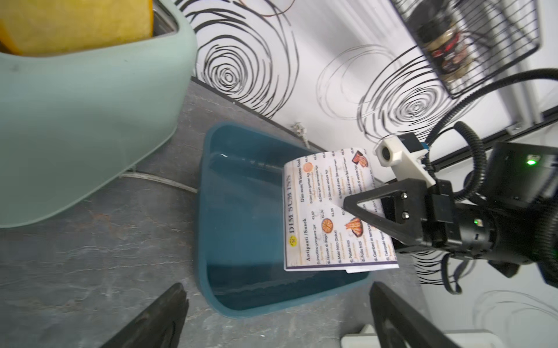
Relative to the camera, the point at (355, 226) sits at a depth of 230 millimetres.
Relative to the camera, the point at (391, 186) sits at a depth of 221 millimetres.
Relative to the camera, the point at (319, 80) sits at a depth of 469 millimetres.
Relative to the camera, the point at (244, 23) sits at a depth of 371 millimetres.
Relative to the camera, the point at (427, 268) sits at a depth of 681 millimetres.
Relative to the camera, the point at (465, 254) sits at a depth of 214 millimetres.
